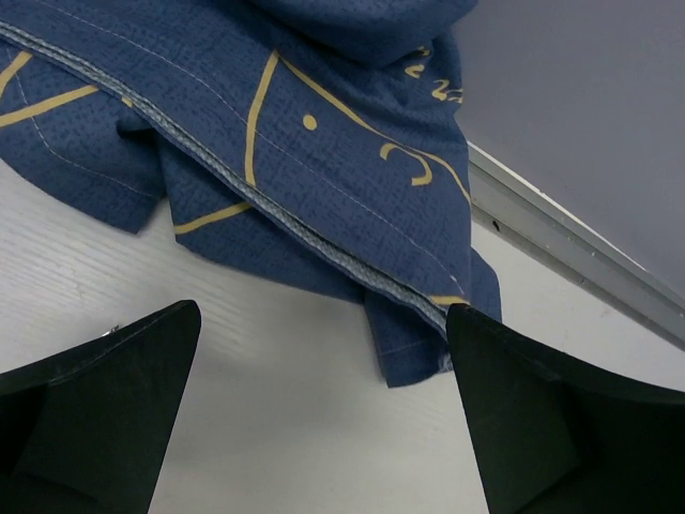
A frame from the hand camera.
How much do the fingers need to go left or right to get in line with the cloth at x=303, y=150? 1.0 centimeters to the left
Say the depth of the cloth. 17.5 centimeters
